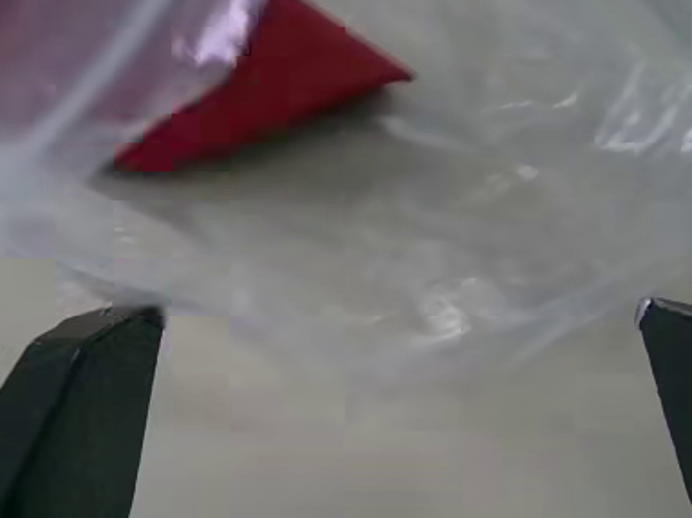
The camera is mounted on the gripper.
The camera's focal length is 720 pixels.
**Question:** Need to know the nearer one: the surface at column 0, row 468 or the surface at column 145, row 351.
**Answer:** That's the surface at column 0, row 468.

**Question:** The surface at column 93, row 517 is how far from the camera in cm?
**Answer:** Roughly 7.4 cm.

**Question:** Taking depth into account, what's the distance between the surface at column 93, row 517 and the surface at column 28, row 397 in cm?
**Answer:** The distance is about 1.5 cm.

